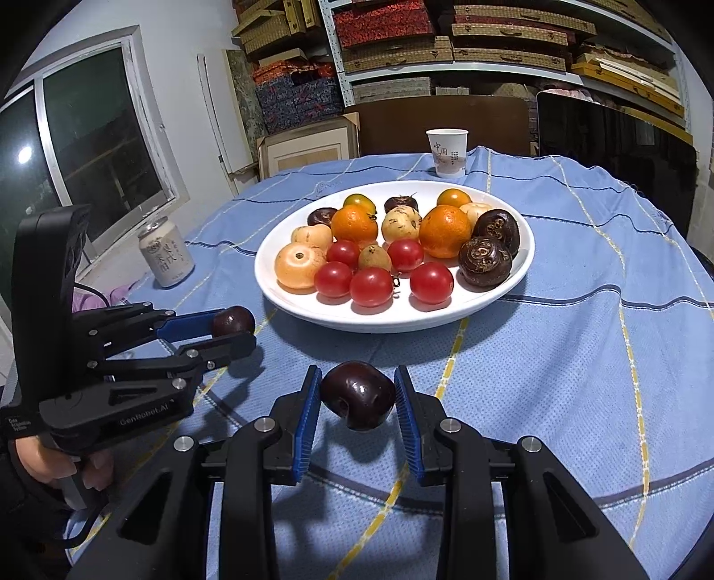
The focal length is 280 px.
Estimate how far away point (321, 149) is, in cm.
126.3
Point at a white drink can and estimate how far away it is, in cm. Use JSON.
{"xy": [164, 250], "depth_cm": 29.9}
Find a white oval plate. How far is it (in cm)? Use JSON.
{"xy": [410, 316], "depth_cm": 14.8}
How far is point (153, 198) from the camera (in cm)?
103.7
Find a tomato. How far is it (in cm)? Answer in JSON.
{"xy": [432, 280], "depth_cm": 18.0}
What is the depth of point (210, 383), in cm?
19.0
